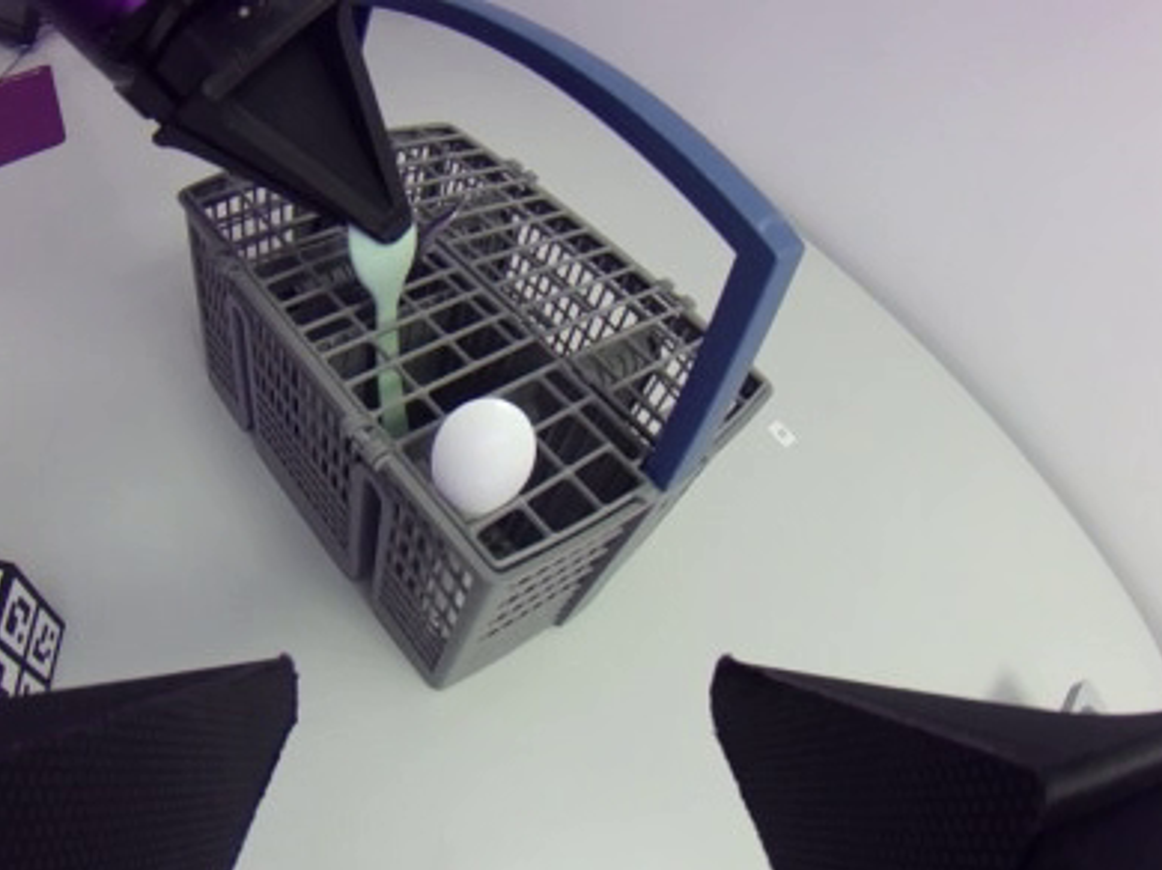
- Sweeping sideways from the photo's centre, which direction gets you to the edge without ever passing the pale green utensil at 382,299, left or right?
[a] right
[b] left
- a
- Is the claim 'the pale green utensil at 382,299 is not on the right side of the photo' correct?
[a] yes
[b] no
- a
